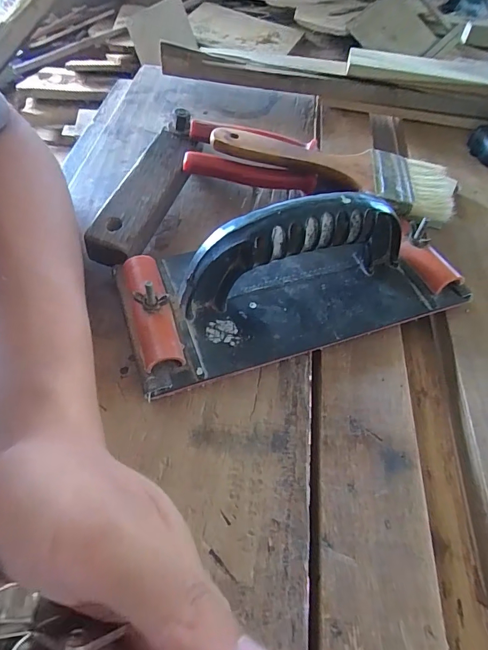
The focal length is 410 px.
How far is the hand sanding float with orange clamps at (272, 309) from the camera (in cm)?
25.2
